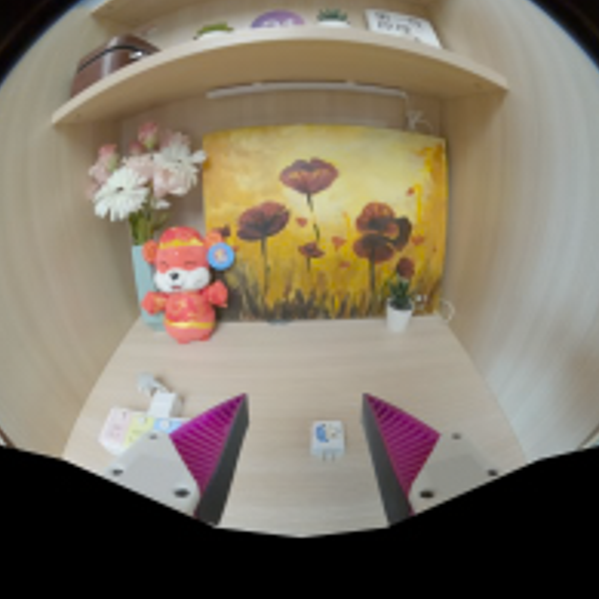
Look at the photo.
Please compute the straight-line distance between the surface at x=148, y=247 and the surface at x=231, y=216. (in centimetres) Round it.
18

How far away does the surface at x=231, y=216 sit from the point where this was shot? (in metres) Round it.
0.50

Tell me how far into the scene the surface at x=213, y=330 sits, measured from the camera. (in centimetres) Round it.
56

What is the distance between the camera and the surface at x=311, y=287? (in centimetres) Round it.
55

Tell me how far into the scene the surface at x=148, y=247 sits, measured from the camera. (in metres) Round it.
0.45

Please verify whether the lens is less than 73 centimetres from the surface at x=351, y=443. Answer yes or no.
yes

